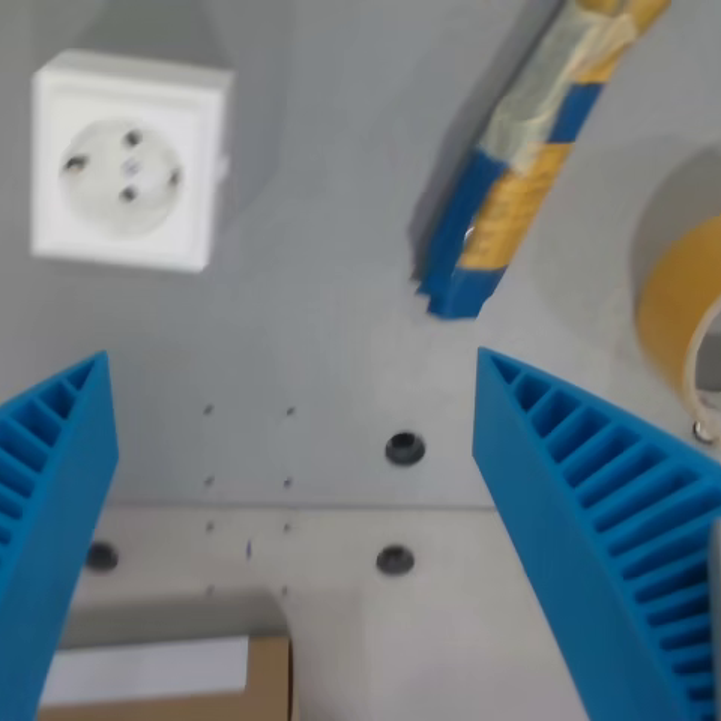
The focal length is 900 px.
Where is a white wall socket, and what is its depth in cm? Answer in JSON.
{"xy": [131, 161], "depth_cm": 32.4}
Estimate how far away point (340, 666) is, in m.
0.463
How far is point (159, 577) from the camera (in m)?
0.439
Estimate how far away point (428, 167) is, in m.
0.357
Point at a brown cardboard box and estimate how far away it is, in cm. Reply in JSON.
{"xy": [272, 675], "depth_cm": 42.6}
